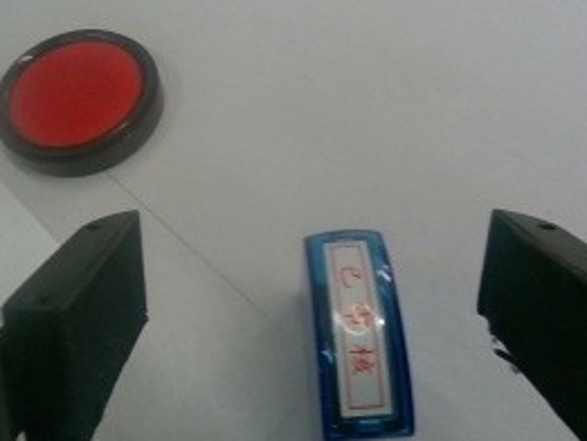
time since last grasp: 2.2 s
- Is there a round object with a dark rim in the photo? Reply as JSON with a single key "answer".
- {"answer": "yes"}
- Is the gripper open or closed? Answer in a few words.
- The gripper is open.
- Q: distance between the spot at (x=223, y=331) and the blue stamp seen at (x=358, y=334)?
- I'd say 7.2 cm.
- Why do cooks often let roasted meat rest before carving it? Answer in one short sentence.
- Resting helps the meat keep more of its juices when it is cut.
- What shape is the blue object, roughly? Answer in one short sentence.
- The blue object is roughly a long rectangle.
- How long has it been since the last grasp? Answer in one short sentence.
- It has been 2.2 seconds since the last grasp.
